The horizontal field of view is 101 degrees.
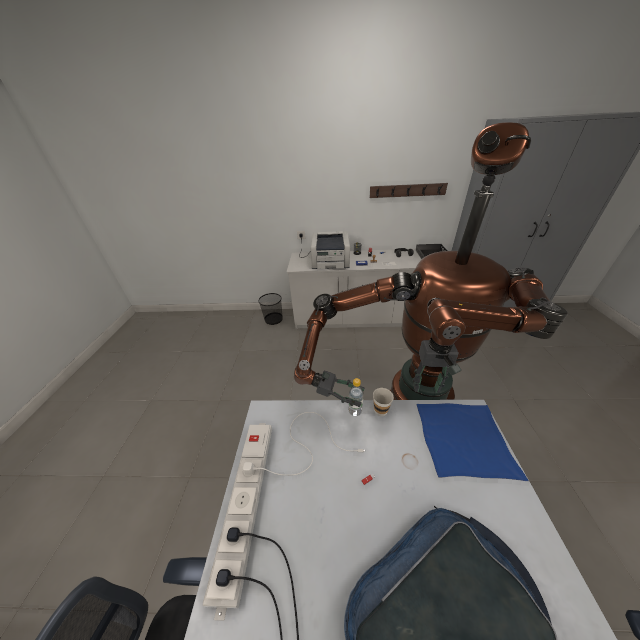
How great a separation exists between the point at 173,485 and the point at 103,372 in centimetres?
153.4

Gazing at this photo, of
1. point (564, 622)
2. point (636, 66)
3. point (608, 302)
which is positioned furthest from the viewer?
point (608, 302)

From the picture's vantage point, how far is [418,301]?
3.764ft

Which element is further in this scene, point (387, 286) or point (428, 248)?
point (428, 248)

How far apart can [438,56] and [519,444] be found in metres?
2.826

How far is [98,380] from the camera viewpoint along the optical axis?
2.464 m

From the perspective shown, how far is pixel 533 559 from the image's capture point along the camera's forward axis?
799mm

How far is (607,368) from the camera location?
7.550 ft

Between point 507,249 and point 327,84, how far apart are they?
2000 mm

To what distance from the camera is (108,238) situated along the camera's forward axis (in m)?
2.796

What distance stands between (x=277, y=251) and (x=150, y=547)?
2.484 m

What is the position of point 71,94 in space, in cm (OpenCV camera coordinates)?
(-198.1, -179.8, 208.2)

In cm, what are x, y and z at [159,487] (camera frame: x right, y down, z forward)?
(-104.5, 109.1, 170.0)

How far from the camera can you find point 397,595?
2.182ft

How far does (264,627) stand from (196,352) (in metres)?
2.348

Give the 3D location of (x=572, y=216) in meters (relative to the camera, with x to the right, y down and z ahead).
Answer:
(2.036, -0.835, 2.105)

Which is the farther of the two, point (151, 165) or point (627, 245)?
point (627, 245)

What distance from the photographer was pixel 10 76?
2.026 metres

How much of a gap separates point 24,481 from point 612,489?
3773mm

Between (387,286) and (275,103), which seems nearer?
(387,286)

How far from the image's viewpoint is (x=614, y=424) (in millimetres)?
1895

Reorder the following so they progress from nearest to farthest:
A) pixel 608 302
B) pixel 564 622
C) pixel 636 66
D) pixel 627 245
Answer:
pixel 564 622 < pixel 636 66 < pixel 627 245 < pixel 608 302

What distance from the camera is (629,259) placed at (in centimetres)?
265.0
